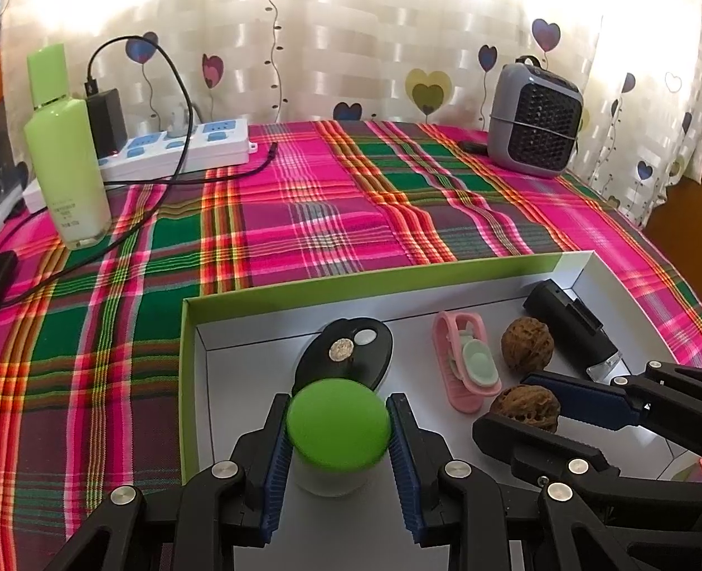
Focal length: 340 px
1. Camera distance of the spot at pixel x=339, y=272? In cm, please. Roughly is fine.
~19 centimeters.
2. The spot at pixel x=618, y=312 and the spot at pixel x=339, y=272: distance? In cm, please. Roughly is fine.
~18 centimeters.
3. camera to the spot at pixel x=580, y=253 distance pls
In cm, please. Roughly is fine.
~18 centimeters.
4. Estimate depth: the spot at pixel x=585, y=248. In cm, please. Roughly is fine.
~26 centimeters.
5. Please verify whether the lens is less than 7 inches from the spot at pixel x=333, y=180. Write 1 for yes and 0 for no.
0
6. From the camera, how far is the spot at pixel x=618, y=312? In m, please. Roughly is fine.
~0.17 meters.
